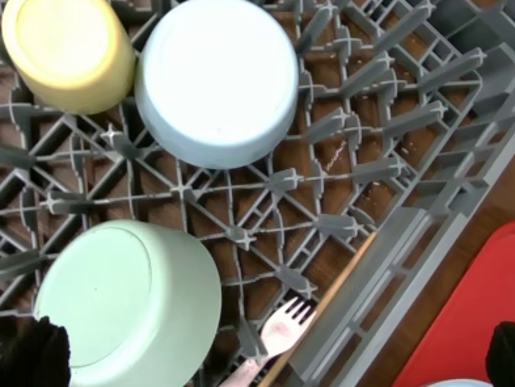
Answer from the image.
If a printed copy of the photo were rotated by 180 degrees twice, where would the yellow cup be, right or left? left
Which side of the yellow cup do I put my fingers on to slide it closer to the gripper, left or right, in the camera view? left
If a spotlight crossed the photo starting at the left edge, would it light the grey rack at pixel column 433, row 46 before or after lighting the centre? after
